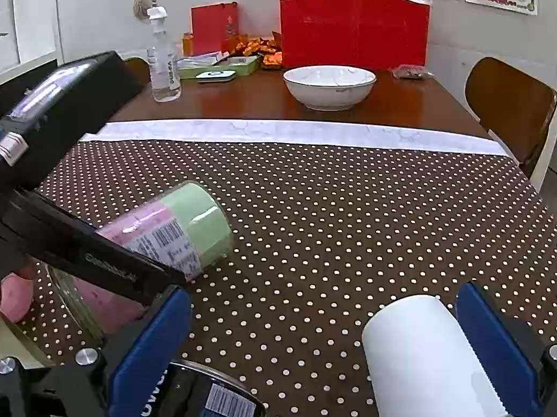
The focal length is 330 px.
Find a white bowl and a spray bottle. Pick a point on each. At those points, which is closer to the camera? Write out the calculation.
White bowl: at (323, 88), depth ≈ 52.4 cm
Spray bottle: at (162, 53), depth ≈ 61.5 cm
Compare the depths: 52.4 < 61.5
Answer: white bowl
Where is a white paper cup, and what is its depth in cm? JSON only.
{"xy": [442, 414], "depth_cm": 10.2}
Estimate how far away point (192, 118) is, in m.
0.55
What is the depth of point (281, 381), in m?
0.18
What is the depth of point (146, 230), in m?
0.19
